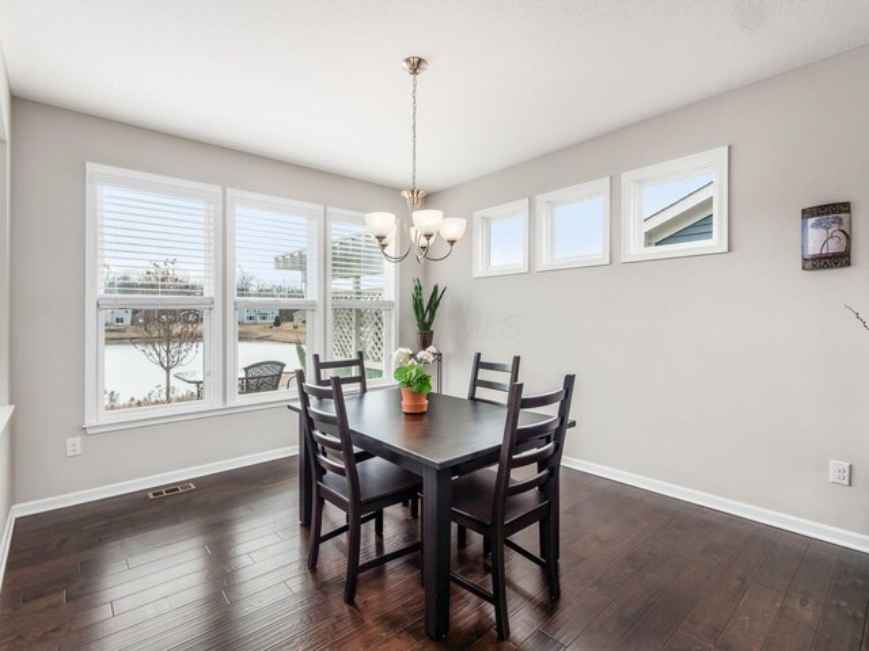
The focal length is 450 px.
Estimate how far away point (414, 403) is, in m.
2.59
